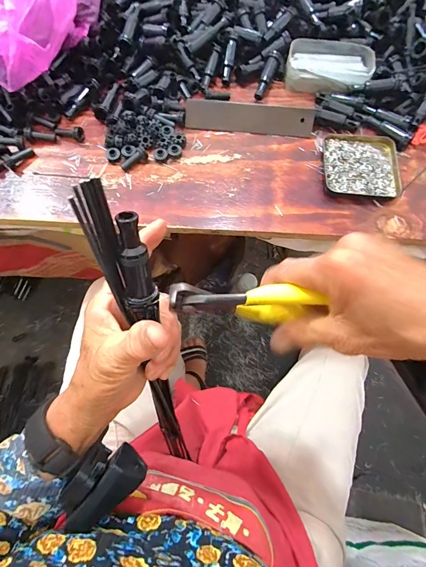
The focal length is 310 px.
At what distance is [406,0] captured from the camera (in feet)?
1.524

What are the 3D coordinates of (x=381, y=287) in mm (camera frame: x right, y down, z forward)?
(95, 2, 175)

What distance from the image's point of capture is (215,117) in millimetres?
439

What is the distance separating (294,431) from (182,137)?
1.494 feet

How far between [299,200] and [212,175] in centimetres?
11.9

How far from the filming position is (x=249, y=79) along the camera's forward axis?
47.5 centimetres

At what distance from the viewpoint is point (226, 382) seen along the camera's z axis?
39.74 inches

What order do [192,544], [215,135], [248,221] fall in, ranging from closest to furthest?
[192,544] → [248,221] → [215,135]

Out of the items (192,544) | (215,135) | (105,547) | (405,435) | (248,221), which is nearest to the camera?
(105,547)

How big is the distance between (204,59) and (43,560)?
1.960 feet

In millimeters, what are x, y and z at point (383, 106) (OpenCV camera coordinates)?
(240, -250, 441)

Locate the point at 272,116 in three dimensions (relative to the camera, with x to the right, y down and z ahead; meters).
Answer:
(0.082, -0.232, 0.433)

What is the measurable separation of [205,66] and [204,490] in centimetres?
55.3

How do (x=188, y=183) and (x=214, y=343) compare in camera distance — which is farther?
(x=214, y=343)

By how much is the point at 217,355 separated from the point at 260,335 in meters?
0.162

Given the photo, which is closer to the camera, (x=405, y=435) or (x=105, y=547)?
(x=105, y=547)

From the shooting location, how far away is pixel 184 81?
455 millimetres

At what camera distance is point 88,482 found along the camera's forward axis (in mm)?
240

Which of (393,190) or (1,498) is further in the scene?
(393,190)

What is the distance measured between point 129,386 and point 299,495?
0.321m

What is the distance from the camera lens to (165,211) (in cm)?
39.7

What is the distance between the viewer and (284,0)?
1.557 feet

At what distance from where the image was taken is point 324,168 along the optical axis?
41.0 centimetres
